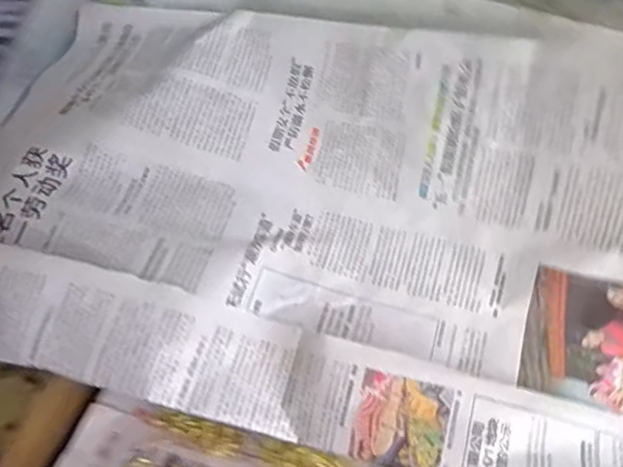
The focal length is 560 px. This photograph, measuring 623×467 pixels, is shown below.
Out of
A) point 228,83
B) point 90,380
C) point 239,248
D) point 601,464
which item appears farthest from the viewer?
point 228,83

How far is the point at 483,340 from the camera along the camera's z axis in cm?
36.2

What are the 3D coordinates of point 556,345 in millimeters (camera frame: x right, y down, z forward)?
(164, 75, 350)

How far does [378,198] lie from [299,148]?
72 mm

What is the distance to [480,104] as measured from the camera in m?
0.36

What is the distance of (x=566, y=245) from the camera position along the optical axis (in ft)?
1.12

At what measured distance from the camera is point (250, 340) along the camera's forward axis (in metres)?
0.37

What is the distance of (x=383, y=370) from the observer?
340mm

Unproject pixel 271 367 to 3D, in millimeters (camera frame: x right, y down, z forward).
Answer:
(-24, 87, 364)

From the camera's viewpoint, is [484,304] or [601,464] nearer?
[601,464]

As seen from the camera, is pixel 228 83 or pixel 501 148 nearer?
pixel 501 148

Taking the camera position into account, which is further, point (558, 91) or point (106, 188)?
point (106, 188)

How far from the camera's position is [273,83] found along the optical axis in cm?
43.3

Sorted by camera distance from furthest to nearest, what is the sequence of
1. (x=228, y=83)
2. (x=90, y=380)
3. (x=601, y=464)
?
(x=228, y=83)
(x=90, y=380)
(x=601, y=464)

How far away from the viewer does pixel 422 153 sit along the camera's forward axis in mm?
387

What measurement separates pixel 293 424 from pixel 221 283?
0.334ft

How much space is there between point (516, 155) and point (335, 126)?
0.444 feet

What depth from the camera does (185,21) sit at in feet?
1.52

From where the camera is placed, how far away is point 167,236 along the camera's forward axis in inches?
15.50

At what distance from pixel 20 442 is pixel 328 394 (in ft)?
0.69

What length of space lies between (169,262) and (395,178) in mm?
165

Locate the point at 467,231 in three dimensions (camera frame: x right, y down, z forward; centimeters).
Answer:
(11.0, -0.1, 37.9)

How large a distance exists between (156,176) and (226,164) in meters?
0.05
